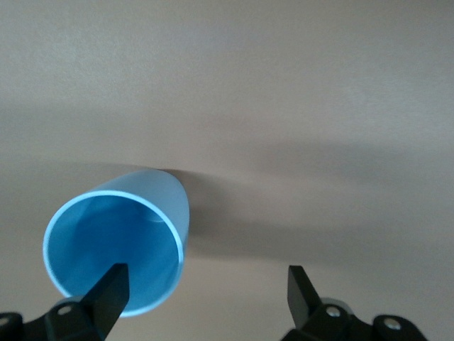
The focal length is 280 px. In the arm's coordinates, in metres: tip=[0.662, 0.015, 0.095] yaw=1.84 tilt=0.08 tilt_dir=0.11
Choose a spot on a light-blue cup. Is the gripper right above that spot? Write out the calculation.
Light-blue cup: at (131, 220)
Going straight down, the gripper lands at: (217, 215)
Error right in the picture ~ -0.075 m
Error up in the picture ~ 0.001 m
Picture right, in the arm's axes = (cos(yaw), sin(yaw)) = (cos(1.84), sin(1.84)) = (-0.266, 0.964)
Picture up, in the arm's axes = (-sin(yaw), cos(yaw)) = (-0.964, -0.266)
Move = error right * picture right + error up * picture up = -0.075 * (-0.266, 0.964) + 0.001 * (-0.964, -0.266) = (0.019, -0.073) m
Goal = tip + move = (0.662, 0.015) + (0.019, -0.073) = (0.681, -0.058) m
Length of the move = sqrt(0.019**2 + (-0.073)**2) = 0.075 m
Lined up (within 0.02 m)? 0.075 >= 0.02, so no
